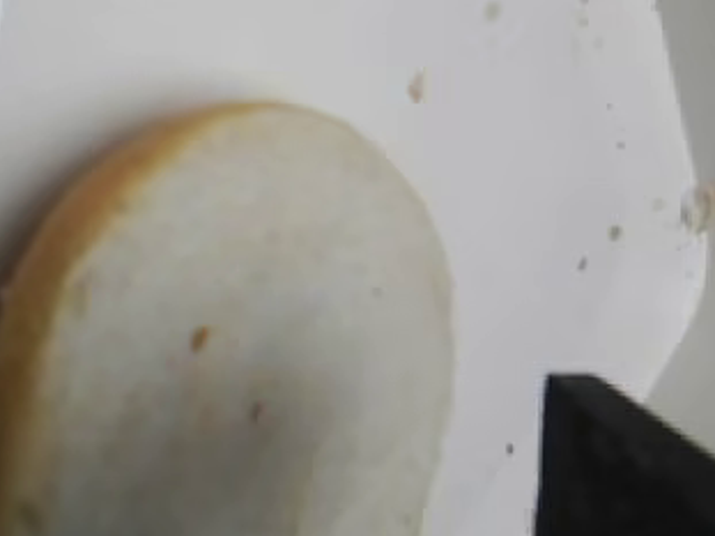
How far is it from the spot at pixel (640, 378) over to the spot at pixel (132, 456)? In millimeters, please. No need to be exact. Just the number. -> 162
How far away does the spot at pixel (132, 456) sit from the point where this was shot? In millimeters, please. No need to be exact. Just the number. -> 122
How far does the camera sit from the spot at pixel (24, 509)? In millimeters, please. No need to be exact. Just the number. -> 112
What depth does the camera see the spot at pixel (640, 378) at? In millimeters, please. No need to be exact. Just the number. -> 259
Order the spot at pixel (610, 514) and the spot at pixel (297, 346) by distance to the camera: which is closest? -> spot at pixel (610, 514)
How far is the spot at pixel (277, 323) away from the spot at pixel (389, 502)? In millimeters, please. No need to be exact. Just the number. -> 41
Estimate depth: the spot at pixel (389, 502). In millimeters, please. No need to be exact. Just the number. -> 165
How far off is the spot at pixel (277, 323) from whoever took this picture? In millimeters, please. No need to be exact. Just the number. -> 137
